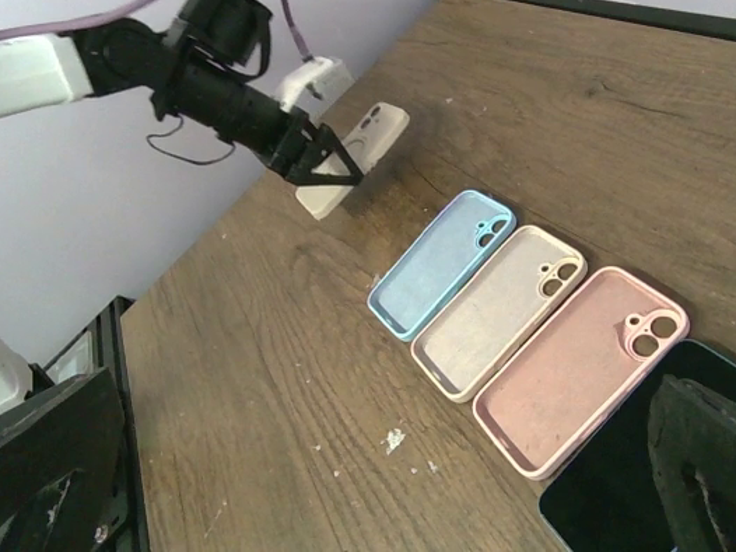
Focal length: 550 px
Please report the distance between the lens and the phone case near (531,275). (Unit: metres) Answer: 0.445 m or so.
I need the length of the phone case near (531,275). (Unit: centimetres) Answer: Best guess, 15.3 cm.
